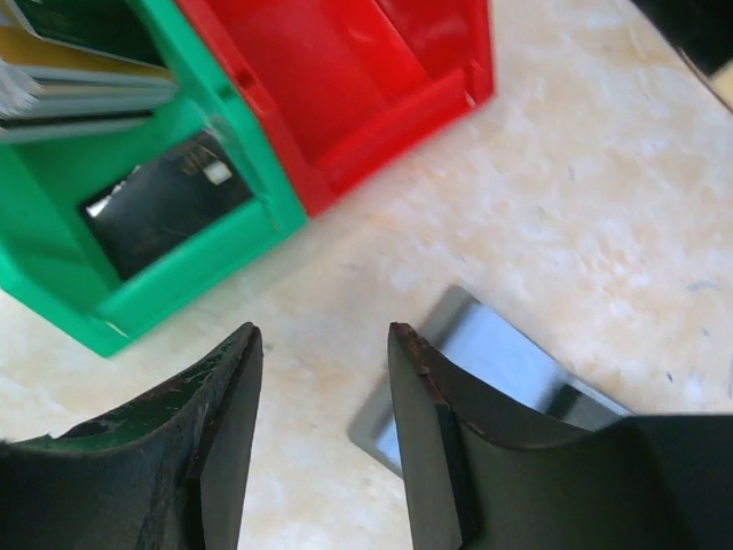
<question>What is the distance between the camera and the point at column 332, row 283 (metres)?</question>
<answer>Roughly 0.276 metres from the viewpoint.</answer>
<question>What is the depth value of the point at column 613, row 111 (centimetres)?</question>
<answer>30.7 centimetres or so.</answer>
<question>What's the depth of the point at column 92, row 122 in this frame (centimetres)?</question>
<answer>24.0 centimetres.</answer>
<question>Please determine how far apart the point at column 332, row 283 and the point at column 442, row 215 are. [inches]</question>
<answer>About 2.9 inches apart.</answer>
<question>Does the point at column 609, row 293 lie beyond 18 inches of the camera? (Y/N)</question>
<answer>N</answer>
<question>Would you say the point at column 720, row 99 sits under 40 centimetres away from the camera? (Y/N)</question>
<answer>Y</answer>
